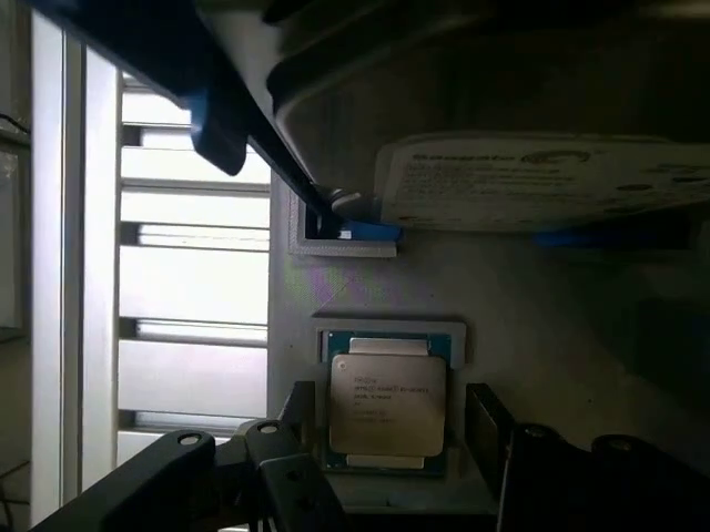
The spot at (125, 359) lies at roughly 183 mm from the camera.
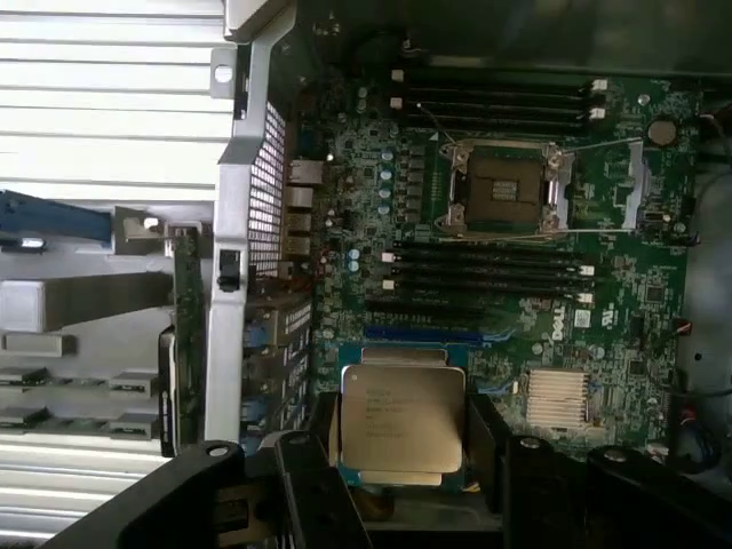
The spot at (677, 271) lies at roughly 345 mm from the camera.
